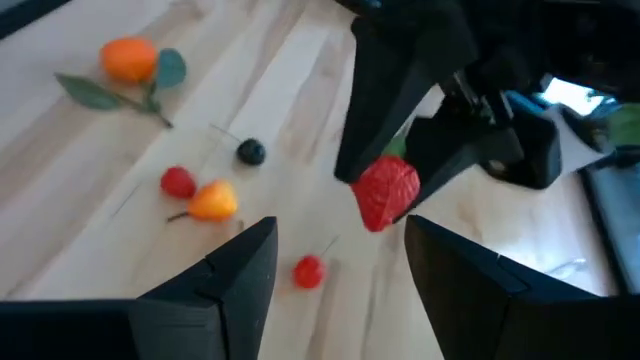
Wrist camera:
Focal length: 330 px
<question>Along the gripper's axis, how far is the loose berries at column 178, row 182 ahead of the jaws? Round it.</question>
<answer>The loose berries at column 178, row 182: 13 centimeters.</answer>
<question>Tell me whether the loose berries at column 178, row 182 is left or right of the end effector.</question>
<answer>My answer: left.</answer>
